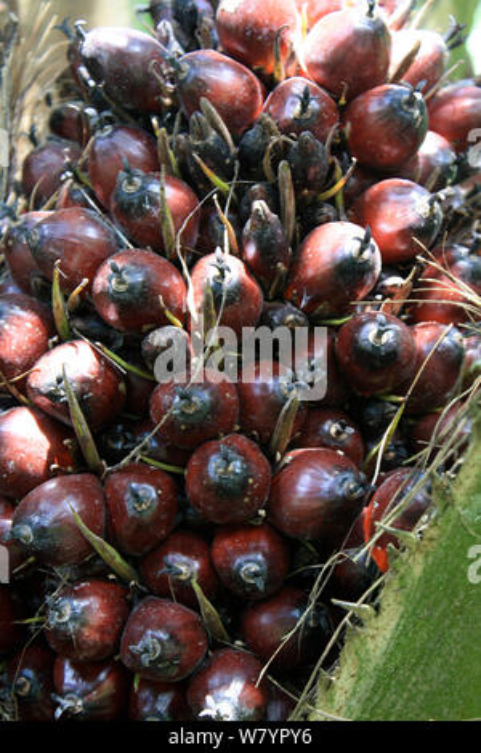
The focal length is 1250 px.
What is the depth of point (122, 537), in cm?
43.0
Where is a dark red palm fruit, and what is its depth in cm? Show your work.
Position in the image: (388, 505)
Edge pixels: (372, 558), (414, 470)
Span in the image = sqrt((414 - 372)^2 + (558 - 470)^2) = 98 px
Actual span ≈ 3.3 cm
Depth = focal length * actual span / span in the image = 1250 * 3.3 / 98 = 42.1 cm
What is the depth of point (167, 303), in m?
0.44
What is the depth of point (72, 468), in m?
0.45
